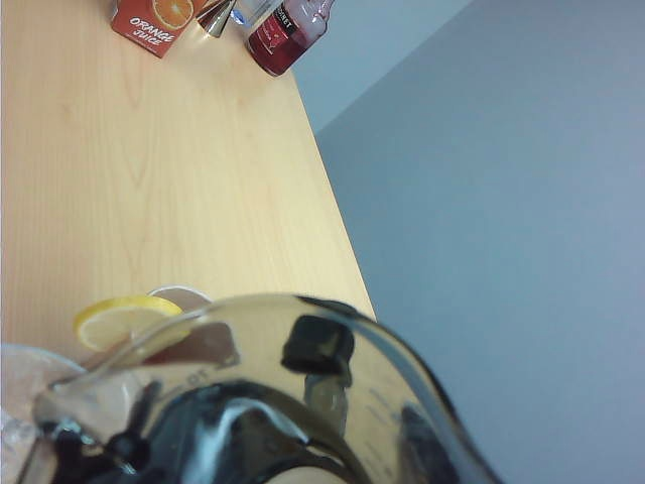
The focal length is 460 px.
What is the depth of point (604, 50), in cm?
158.2
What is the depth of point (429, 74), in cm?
209.0
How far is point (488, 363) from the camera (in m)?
1.535
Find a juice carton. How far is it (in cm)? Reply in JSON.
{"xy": [152, 22], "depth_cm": 55.5}
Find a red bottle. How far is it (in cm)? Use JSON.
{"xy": [287, 30], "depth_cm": 81.2}
